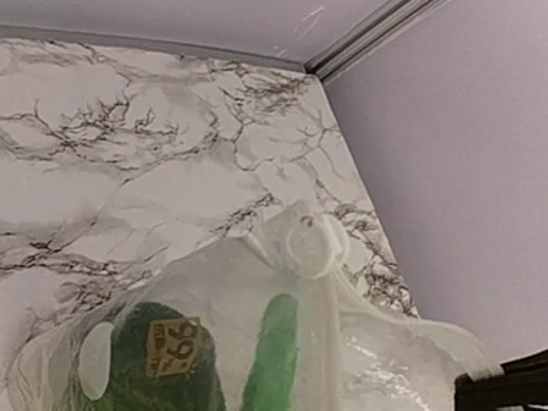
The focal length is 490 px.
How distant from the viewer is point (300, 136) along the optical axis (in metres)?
0.595

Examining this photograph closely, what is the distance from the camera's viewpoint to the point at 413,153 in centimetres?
62.9

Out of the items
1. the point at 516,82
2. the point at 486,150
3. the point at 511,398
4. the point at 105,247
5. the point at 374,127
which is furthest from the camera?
the point at 374,127

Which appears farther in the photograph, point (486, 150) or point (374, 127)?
point (374, 127)

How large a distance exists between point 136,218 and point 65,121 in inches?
4.05

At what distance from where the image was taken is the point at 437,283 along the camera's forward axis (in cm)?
61.5

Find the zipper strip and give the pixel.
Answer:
(332, 371)

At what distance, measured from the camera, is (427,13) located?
595mm

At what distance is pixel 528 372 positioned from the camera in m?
0.155

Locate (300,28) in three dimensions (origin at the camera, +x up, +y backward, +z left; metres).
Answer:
(0.229, -0.602, -0.030)

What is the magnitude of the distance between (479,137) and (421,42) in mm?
154

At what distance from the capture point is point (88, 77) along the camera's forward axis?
421 millimetres

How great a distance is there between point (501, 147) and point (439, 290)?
206 millimetres

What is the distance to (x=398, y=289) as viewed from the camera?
592mm

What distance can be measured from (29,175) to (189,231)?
5.84 inches

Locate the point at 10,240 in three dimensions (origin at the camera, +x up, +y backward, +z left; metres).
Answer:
(-0.023, -0.318, 0.191)

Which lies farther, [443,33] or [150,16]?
[443,33]

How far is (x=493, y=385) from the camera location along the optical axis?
160mm
